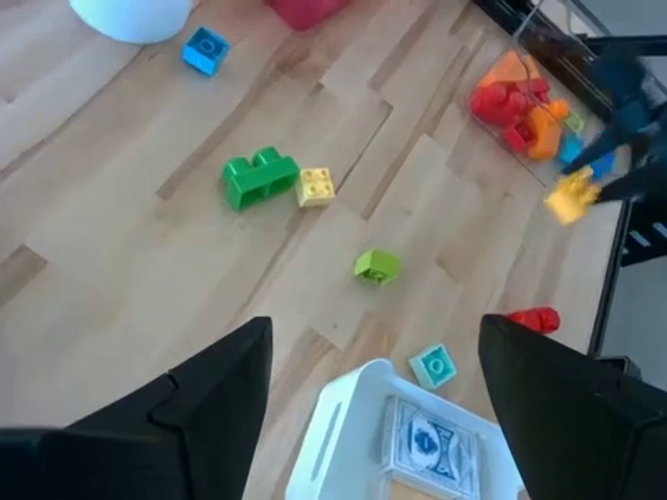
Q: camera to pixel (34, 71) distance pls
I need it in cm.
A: 38 centimetres
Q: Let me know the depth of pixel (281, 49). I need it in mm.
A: 497 millimetres
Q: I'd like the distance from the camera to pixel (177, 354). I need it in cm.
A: 36 centimetres
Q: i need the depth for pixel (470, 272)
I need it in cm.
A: 51 centimetres
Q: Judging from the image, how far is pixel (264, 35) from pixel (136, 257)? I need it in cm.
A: 28 centimetres
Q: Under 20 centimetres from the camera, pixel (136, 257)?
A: nope
